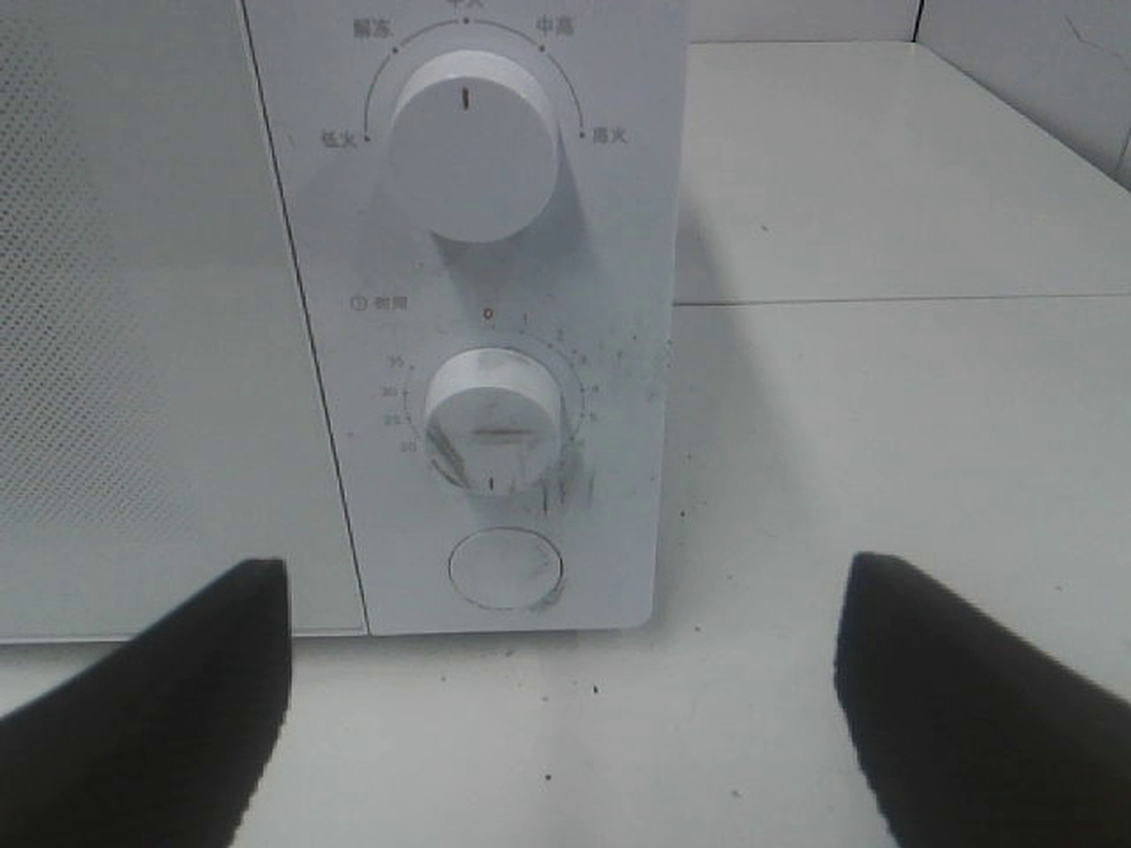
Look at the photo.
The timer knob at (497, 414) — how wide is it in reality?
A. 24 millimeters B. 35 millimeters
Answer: B
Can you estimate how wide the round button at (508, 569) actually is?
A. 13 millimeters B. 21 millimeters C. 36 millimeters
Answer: C
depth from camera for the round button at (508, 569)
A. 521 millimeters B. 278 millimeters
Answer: B
